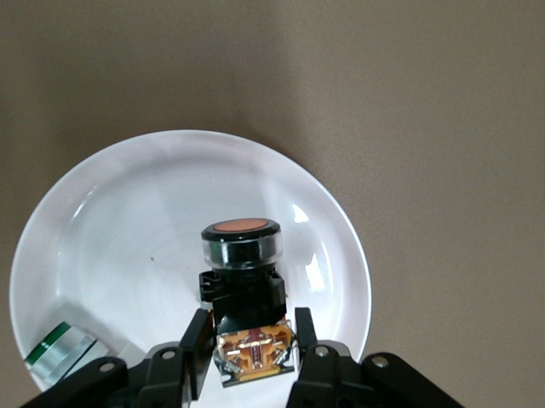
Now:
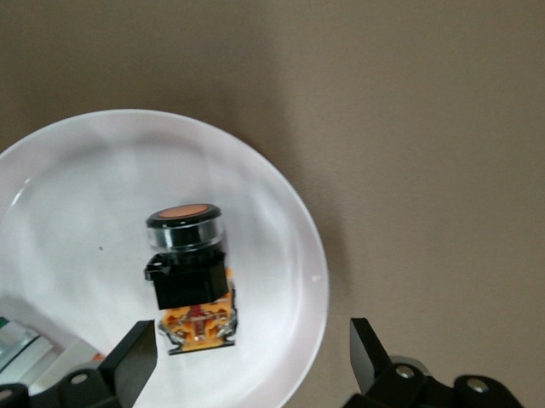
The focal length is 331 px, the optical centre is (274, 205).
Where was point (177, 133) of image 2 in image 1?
[228, 149]
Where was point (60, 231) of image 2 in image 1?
[115, 242]
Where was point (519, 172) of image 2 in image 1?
out of view
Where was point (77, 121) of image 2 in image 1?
[135, 140]
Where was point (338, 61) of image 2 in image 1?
[383, 77]
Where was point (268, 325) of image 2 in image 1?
hidden
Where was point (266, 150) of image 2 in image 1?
[310, 165]
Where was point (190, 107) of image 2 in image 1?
[238, 123]
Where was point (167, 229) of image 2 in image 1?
[224, 244]
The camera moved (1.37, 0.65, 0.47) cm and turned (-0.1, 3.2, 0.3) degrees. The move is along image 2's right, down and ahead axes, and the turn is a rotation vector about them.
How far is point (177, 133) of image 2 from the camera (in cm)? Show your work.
In image 1: (228, 149)
Lens distortion: small
With the camera's turn undone = (228, 149) rotated by (0.1, -3.2, -0.3) degrees = (209, 148)
Disparity in x = 209 - 177 = 32 px
Pixels from centre = 209 - 274 = -65 px
Depth = (focal length × move right - pixels from centre × move ahead) / disparity = (331 × 1.37 - (-65) × 0.47) / 32 = (453.47 - (-30.55)) / 32 = 484.02 / 32 = 15.1 cm
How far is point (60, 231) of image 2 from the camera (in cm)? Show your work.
In image 1: (115, 242)
Lens distortion: small
With the camera's turn undone = (115, 242) rotated by (0.1, -3.2, -0.3) degrees = (92, 243)
Disparity in x = 92 - 60 = 32 px
Pixels from centre = 92 - 274 = -182 px
Depth = (focal length × move right - pixels from centre × move ahead) / disparity = (331 × 1.37 - (-182) × 0.47) / 32 = (453.47 - (-85.54)) / 32 = 539.01 / 32 = 16.8 cm
